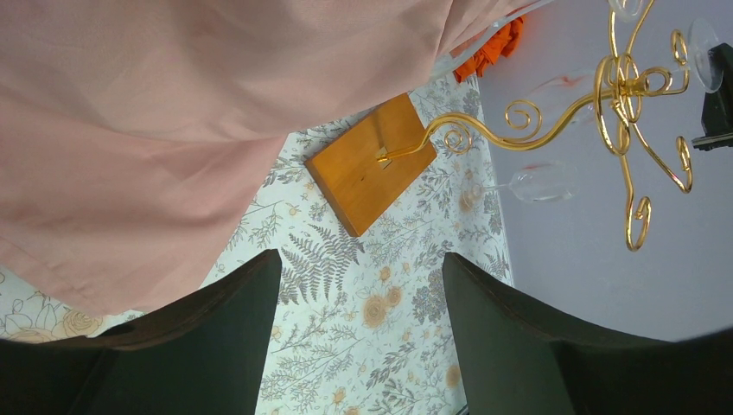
Tell me the distance between pixel (33,324) and the rack at (622,86). Answer in centimeters. Just the number. 50.7
Report the depth value at the rack at (622,86). Answer in centimeters. Just the number. 29.3
Which is nearest the camera out of pixel (356,236) and pixel (199,218)? pixel (199,218)
What's nearer the camera in this picture, pixel (668,133) or pixel (33,324)? pixel (33,324)
What distance separates pixel (60,20) from pixel (670,241)? Answer in centimeters. Just the number. 80.0
Quick one: depth of pixel (60,20)? Answer in centimeters. Just the number. 12.9
How far away does pixel (558,140) sit from the point where this was shot? Answer in centimeters. Just the number. 71.8
